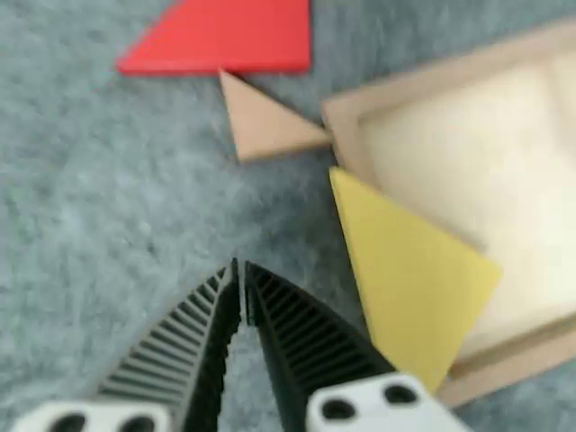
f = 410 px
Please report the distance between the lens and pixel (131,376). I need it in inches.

Around 3.3 in.

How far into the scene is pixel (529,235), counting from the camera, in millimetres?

The camera is 152 mm from pixel (529,235).

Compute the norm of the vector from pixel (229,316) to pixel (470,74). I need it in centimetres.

Straight line: 12.5 cm.

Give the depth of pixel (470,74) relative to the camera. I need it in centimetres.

15.4 cm, roughly.

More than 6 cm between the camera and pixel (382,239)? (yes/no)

Yes

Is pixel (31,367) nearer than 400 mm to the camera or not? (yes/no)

Yes

